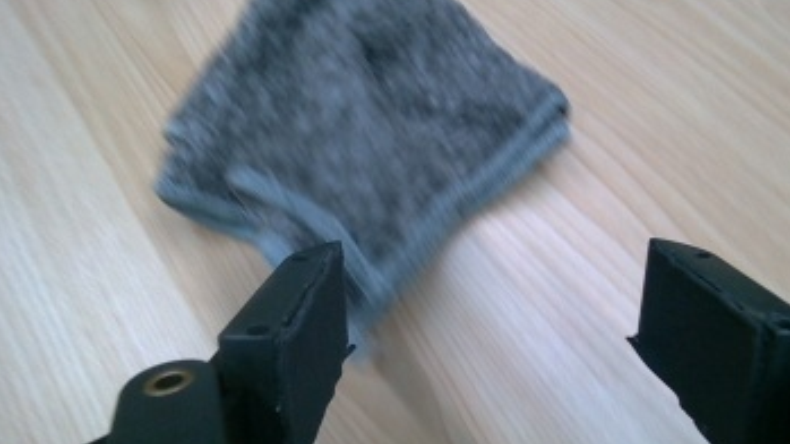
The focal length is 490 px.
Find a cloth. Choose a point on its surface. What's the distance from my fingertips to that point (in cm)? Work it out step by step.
Where the fingertips would meet: at (490, 275), depth ≈ 11.2 cm
Cloth: at (363, 112), depth ≈ 18.8 cm
Ahead = object depth − fingertip depth = 18.8 − 11.2 = 7.6 cm
Right of the fingertips ≈ -4.3 cm
Down from the fingertips ≈ -5.7 cm
Straight-line distance = √(ahead² + right² + down²) = √(7.6² + (-4.3)² + (-5.7)²) = 10.4 cm
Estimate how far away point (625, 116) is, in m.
0.22
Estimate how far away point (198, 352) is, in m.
0.15
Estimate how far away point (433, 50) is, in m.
0.21
